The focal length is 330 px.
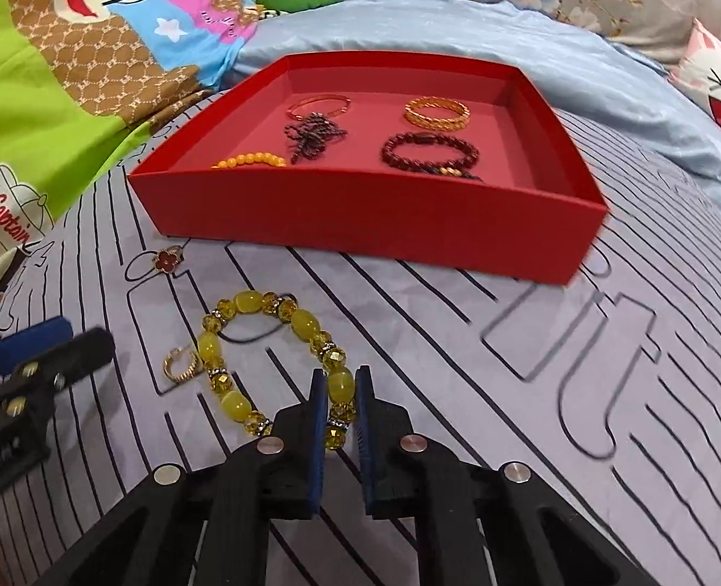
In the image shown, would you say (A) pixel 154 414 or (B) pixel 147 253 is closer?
(A) pixel 154 414

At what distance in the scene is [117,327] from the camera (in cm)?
14.7

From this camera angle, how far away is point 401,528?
0.09m

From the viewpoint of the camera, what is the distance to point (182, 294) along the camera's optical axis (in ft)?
0.52

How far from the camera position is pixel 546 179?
18.0 cm

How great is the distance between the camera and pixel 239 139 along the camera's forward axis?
0.809 feet

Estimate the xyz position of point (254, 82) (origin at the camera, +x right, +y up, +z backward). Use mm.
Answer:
(-91, 188, -245)

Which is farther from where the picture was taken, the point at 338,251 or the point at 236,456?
the point at 338,251

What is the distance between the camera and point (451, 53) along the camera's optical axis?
1.134 feet

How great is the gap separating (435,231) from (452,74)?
234 millimetres

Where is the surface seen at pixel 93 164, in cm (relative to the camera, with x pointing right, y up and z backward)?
(-31.0, 15.4, -28.0)

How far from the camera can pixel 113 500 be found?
0.307 ft

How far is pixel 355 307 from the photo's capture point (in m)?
0.15

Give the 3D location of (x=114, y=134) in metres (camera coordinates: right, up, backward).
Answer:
(-0.290, 0.193, -0.288)

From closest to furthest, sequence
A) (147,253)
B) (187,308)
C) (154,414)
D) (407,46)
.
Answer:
(154,414) < (187,308) < (147,253) < (407,46)

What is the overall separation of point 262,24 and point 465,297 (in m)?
0.80

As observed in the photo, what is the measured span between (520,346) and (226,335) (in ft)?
0.42

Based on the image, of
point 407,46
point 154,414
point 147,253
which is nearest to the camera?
point 154,414

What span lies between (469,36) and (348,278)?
0.50 meters

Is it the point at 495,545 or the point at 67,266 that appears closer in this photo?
the point at 495,545

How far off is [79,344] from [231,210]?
9.6cm

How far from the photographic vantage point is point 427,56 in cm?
26.0

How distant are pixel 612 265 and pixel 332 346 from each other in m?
0.16
